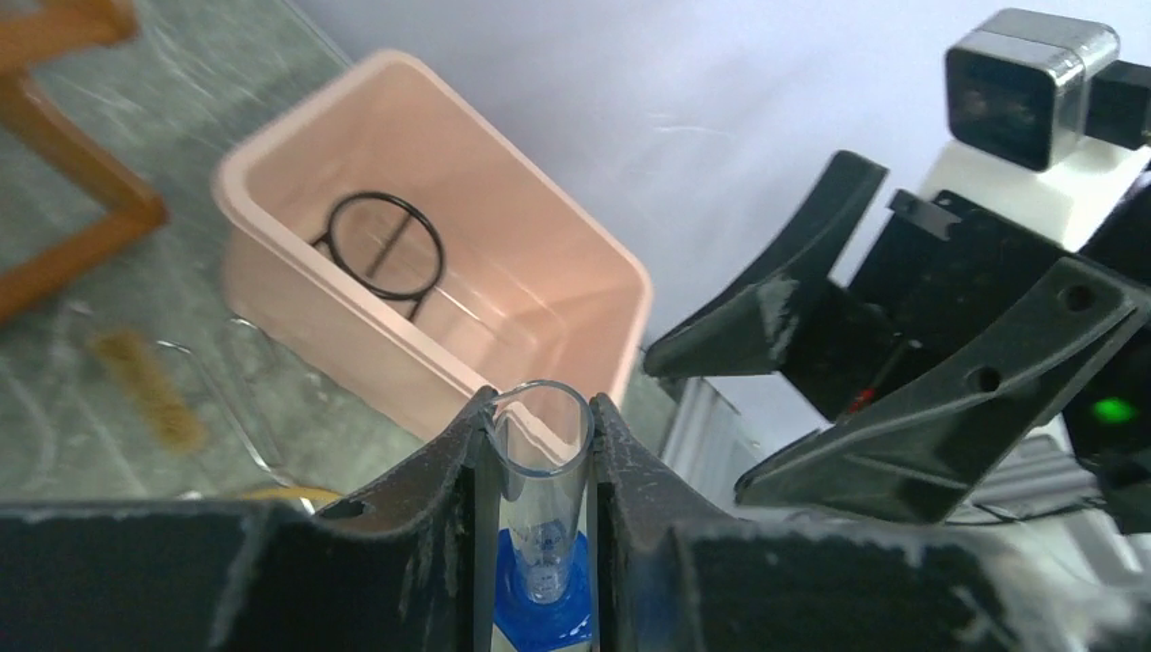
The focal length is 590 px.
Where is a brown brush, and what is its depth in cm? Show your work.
Pixel: (121, 349)
Opposite edges: (109, 332), (195, 450)
Size in the image = sqrt((195 - 109)^2 + (450 - 332)^2) = 146 px
True size ≈ 9.3 cm
Distance = focal length * true size / size in the image = 590 * 9.3 / 146 = 37.6 cm
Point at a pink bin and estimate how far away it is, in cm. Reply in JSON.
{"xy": [538, 304], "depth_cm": 57.8}
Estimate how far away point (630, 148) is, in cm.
59.9
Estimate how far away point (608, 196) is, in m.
0.64
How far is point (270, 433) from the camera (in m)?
0.41
